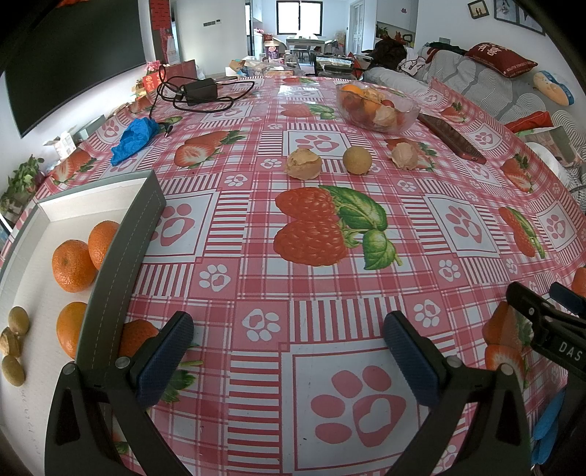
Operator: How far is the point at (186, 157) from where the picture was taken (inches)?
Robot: around 8.5 in
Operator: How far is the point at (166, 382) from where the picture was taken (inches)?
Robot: around 2.7 in
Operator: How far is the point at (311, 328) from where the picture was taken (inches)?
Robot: around 4.3 in
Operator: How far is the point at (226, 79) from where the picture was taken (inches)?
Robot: around 25.6 in
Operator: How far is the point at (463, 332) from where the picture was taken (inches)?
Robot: around 3.9 in
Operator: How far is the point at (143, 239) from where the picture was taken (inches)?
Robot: around 5.3 in
